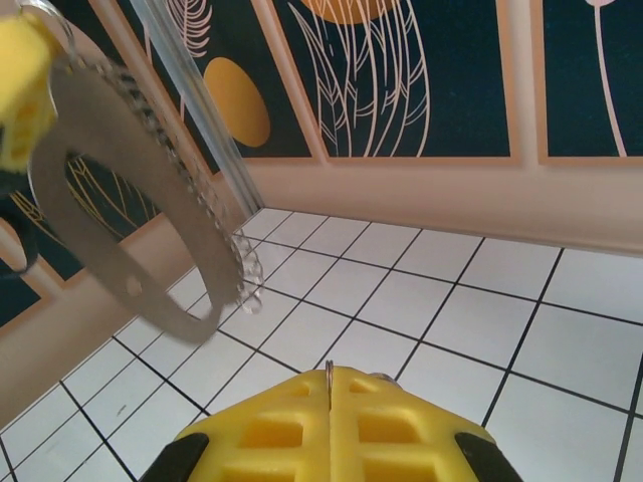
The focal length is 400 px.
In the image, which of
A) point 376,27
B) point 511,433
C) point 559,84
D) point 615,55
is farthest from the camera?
point 376,27

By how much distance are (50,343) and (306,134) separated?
0.573 m

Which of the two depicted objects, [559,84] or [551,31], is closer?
[551,31]

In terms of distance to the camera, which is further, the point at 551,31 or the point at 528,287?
the point at 528,287

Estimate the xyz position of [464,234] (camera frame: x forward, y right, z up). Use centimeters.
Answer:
(59.4, 21.5, 1.6)

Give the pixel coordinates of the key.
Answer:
(330, 370)

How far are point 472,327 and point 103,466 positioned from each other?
47.3 cm

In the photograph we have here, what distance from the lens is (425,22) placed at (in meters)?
0.460

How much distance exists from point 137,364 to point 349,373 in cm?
62.2

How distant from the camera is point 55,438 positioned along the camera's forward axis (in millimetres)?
546

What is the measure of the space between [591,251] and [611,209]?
5.4 cm

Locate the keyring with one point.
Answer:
[105, 272]

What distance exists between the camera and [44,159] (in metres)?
0.149

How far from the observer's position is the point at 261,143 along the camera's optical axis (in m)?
0.797

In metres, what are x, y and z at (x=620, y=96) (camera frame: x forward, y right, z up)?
(0.391, 0.298, 0.148)

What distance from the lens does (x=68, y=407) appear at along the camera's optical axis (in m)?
0.588

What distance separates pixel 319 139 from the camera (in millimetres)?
690

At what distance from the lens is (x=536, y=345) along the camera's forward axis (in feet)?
1.342

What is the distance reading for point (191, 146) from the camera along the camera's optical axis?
2.697 feet
